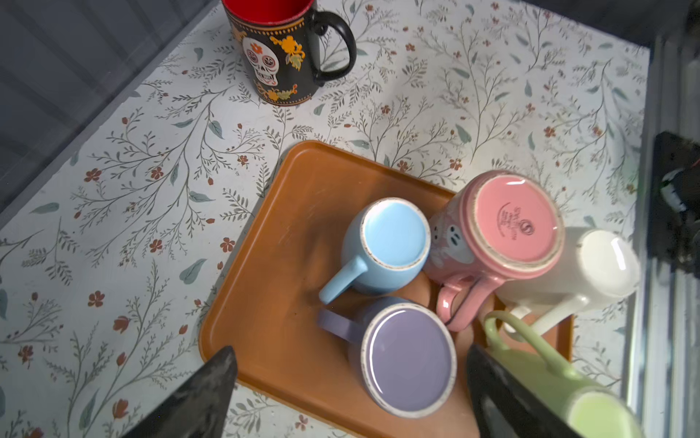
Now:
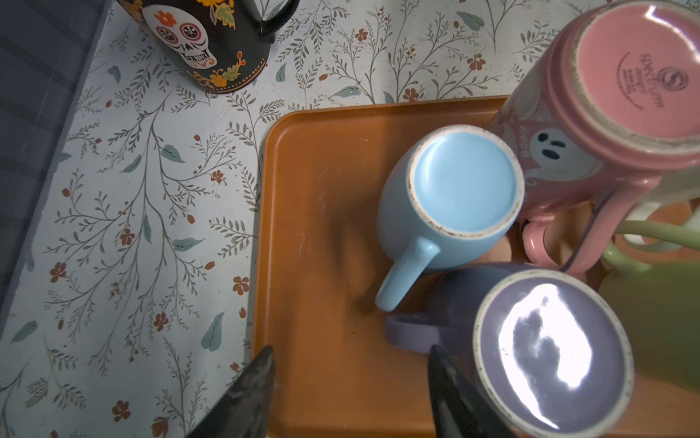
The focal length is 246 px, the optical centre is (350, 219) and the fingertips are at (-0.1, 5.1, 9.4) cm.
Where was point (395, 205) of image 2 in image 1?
[353, 232]
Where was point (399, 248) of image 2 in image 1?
[346, 261]
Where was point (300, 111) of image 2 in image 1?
[322, 141]
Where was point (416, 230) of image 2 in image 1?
[358, 251]
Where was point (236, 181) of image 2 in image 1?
[255, 169]
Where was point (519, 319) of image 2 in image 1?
[399, 331]
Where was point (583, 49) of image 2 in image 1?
[483, 189]
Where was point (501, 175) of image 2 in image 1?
[417, 239]
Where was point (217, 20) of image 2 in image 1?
[289, 62]
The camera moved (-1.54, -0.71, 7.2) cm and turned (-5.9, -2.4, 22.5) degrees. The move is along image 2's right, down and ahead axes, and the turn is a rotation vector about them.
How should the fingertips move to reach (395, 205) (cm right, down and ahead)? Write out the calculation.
Match in image 1: (353, 232)
Lens distortion: small
With the camera's turn undone = (353, 232) rotated by (5.9, 2.4, -22.5) degrees = (363, 203)
Parallax in x = 363 - 395 = -32 px
Pixels from centre = 363 - 350 = 13 px
Depth = (focal length * move right - pixels from centre * move ahead) / parallax = (246 * (-1.54) - 13 * 7.2) / (-32) = (-378.84 - 93.6) / (-32) = -472.44 / (-32) = 14.8 cm
Right of the camera = (x - centre x) * depth / focal length = (395 - 350) * 14.8 / 246 = 2.7 cm
Down from the camera = (y - centre y) * depth / focal length = (205 - 219) * 14.8 / 246 = -0.8 cm
From the fingertips = (right, down, depth) - fingertips = (2.7, -0.8, 14.8) - (-0.1, 5.1, 9.4) = (2.8, -5.9, 5.4) cm
If I closed now, would that point be between the fingertips? no
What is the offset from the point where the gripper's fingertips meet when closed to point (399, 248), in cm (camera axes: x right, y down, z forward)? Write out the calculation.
Match in image 1: (346, 261)
Lens distortion: small
With the camera's turn undone = (346, 261) rotated by (5.9, 2.4, -22.5) degrees = (367, 232)
Parallax in x = 367 - 399 = -32 px
Pixels from centre = 367 - 350 = 17 px
Depth = (focal length * move right - pixels from centre * move ahead) / parallax = (246 * (-1.54) - 17 * 7.2) / (-32) = (-378.84 - 122.4) / (-32) = -501.24 / (-32) = 15.7 cm
Right of the camera = (x - centre x) * depth / focal length = (399 - 350) * 15.7 / 246 = 3.1 cm
Down from the camera = (y - centre y) * depth / focal length = (248 - 219) * 15.7 / 246 = 1.9 cm
From the fingertips = (right, down, depth) - fingertips = (3.1, 1.9, 15.7) - (-0.1, 5.1, 9.4) = (3.2, -3.2, 6.3) cm
If I closed now, would that point be between the fingertips? no
